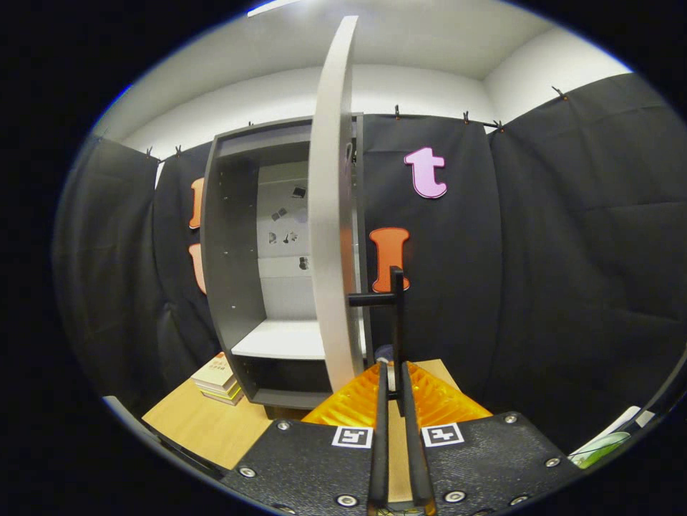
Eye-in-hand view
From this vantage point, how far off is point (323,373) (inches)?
26.0 in
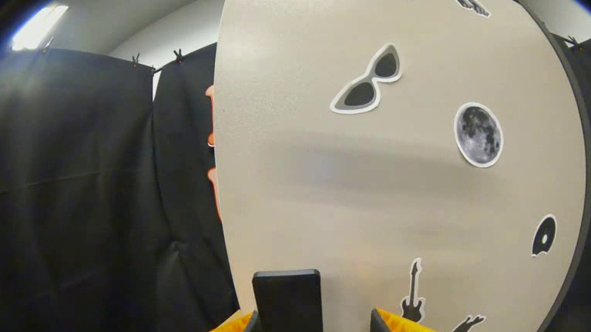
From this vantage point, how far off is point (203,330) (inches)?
32.1 in
